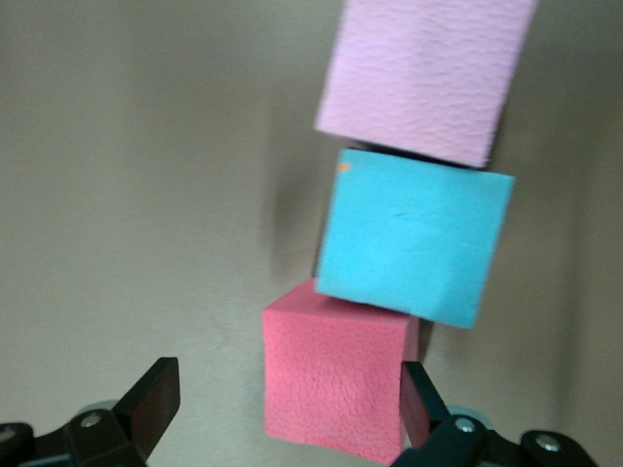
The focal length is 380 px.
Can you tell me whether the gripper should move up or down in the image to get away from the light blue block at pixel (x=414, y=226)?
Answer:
down
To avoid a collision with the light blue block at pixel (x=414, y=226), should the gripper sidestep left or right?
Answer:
left
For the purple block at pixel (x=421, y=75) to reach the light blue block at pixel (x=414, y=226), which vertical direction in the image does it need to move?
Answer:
down
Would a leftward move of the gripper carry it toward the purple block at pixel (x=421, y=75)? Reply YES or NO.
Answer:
NO
